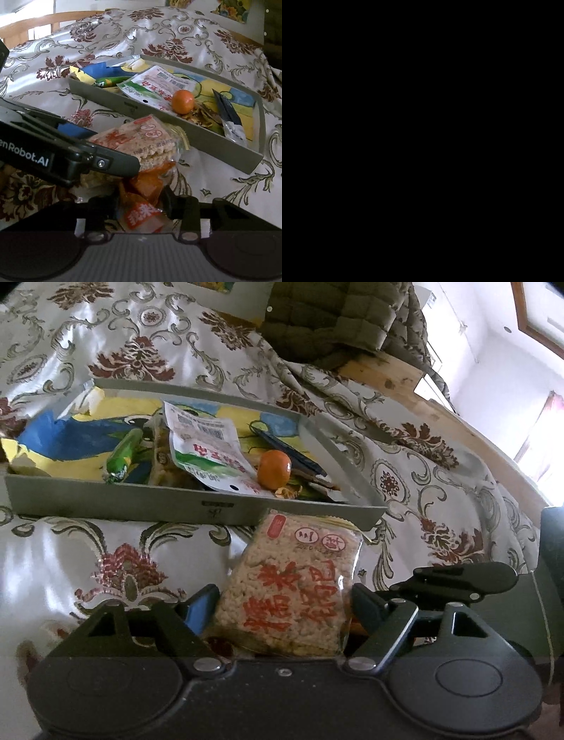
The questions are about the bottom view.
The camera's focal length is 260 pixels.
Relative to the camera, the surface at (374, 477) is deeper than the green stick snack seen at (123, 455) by 24.3 cm.
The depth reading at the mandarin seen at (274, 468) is 21.9 cm.
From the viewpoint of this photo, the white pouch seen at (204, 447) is 20.4 cm away.
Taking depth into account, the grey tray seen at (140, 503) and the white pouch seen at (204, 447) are 7.7 cm apart.
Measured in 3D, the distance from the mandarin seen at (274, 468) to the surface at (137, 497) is 11.5 cm.
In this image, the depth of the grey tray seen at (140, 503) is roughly 15.2 cm.
